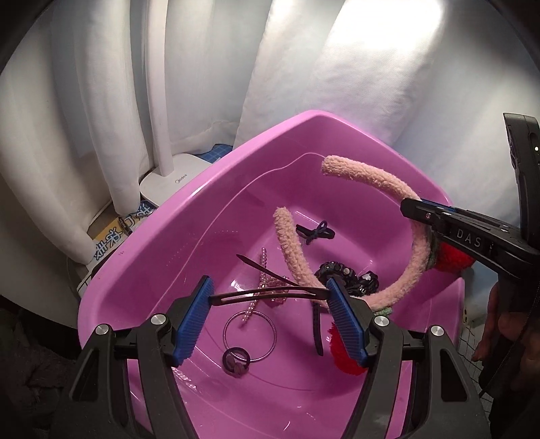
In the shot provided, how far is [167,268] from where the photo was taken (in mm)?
143

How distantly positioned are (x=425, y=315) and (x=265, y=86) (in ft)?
1.267

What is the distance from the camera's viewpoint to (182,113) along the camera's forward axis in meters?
0.298

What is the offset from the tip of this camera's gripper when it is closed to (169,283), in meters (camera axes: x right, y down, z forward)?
(-0.083, 0.013, 0.023)

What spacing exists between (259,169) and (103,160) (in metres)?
0.224

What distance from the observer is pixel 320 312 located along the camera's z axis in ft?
0.944

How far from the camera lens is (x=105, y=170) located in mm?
225

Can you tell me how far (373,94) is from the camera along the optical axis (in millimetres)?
201

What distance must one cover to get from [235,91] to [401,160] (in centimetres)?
33.8

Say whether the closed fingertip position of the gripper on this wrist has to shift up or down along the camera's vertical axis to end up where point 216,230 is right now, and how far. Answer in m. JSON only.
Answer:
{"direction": "up", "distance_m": 0.031}

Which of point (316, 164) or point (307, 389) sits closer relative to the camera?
point (307, 389)

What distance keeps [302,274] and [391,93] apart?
240 mm

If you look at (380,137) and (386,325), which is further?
(380,137)

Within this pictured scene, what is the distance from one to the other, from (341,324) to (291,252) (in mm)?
111

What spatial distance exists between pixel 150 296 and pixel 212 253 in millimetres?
83

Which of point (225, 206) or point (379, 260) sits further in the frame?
point (379, 260)

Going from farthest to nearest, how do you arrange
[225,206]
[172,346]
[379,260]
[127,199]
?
[379,260] > [127,199] > [225,206] > [172,346]

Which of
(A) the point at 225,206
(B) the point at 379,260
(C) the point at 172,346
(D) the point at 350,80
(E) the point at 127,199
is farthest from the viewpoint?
(B) the point at 379,260

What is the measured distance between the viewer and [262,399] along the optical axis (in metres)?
0.203

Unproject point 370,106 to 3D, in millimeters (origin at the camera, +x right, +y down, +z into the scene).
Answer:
(132, -157, 217)

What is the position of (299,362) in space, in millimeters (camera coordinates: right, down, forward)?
(41, 192, 244)

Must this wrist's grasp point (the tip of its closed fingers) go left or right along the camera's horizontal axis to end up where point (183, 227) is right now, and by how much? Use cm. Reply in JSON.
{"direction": "left", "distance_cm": 6.1}

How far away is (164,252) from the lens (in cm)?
13.1

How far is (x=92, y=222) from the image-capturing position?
0.953 ft

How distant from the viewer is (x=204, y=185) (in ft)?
0.465

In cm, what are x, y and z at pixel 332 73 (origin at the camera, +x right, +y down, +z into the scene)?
(8.2, -19.8, 20.9)

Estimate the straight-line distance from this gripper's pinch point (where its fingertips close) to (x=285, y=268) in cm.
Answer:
19.3
